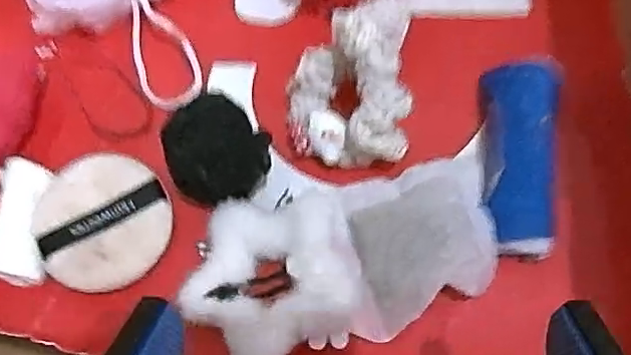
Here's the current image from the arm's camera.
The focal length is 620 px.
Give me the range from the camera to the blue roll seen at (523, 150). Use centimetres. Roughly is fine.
The distance between the lens and the blue roll seen at (523, 150) is 21 cm.

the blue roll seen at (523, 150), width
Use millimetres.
A grasp on the blue roll seen at (523, 150) requires a jaw opening of about 26 mm.

